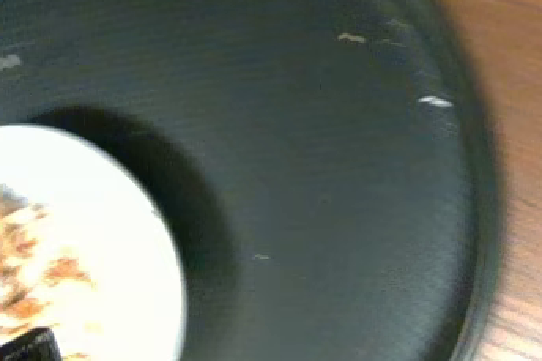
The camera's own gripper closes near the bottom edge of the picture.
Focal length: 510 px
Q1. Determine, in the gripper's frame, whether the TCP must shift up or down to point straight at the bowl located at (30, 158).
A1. It's down.

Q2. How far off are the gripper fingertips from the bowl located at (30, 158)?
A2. That's about 10.0 inches.

